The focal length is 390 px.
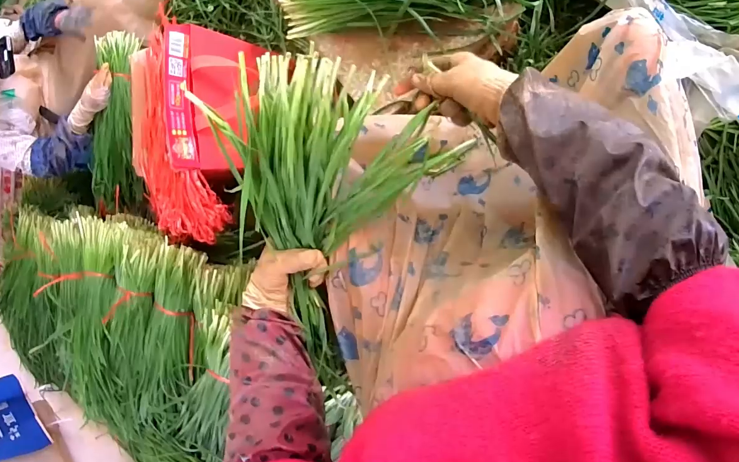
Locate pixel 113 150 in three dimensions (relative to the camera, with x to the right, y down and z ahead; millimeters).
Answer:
(-655, -184, 814)

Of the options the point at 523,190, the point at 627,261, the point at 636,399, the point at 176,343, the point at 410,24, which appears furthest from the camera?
the point at 176,343

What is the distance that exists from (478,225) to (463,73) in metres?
0.188

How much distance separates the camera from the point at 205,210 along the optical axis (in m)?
0.617

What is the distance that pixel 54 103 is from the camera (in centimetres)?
80.9

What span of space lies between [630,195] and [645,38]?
0.240 m

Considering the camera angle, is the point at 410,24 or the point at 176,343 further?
the point at 176,343

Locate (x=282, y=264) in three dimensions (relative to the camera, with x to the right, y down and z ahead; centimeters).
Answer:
(-9.9, 3.9, 43.7)

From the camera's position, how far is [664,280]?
0.210 meters

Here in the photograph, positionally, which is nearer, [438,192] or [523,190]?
[523,190]

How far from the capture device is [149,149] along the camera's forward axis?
622mm

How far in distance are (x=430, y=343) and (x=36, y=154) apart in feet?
3.601

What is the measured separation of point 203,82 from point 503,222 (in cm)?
54.5

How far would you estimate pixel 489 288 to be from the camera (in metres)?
0.328

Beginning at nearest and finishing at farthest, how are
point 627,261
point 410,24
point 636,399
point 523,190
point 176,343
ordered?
point 636,399, point 627,261, point 523,190, point 410,24, point 176,343

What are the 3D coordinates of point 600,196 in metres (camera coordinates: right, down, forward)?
(0.186, -0.021, 0.270)

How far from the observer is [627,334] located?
21.1cm

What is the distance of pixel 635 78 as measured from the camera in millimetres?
333

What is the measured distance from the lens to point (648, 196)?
23.3 cm

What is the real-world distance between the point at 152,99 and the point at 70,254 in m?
0.381

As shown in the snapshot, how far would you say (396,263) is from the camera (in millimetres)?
450

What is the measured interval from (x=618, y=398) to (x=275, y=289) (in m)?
0.378
